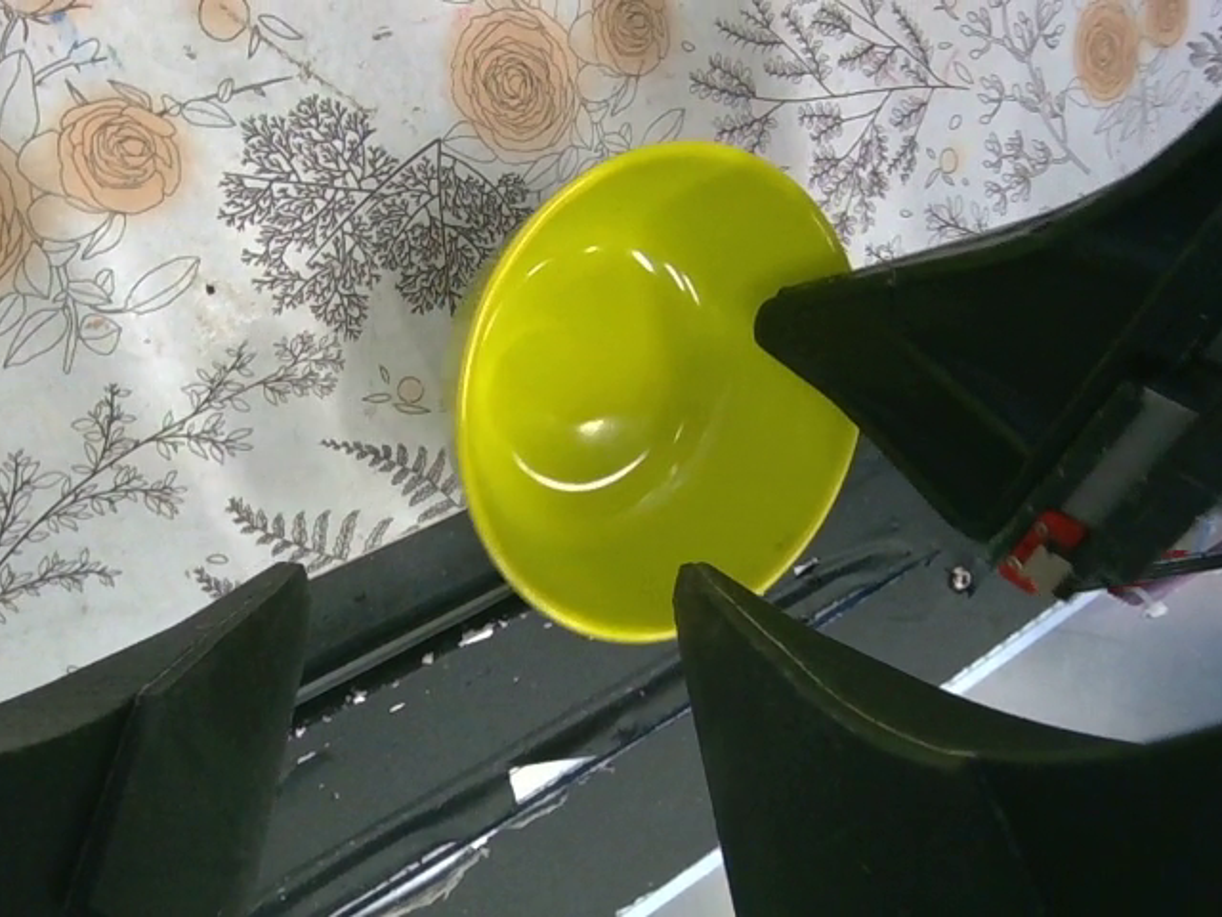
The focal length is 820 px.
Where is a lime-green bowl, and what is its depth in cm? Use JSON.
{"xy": [657, 453], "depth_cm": 23.5}
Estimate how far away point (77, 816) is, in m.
0.066
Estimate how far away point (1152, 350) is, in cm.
13.8
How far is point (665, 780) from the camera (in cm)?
27.9
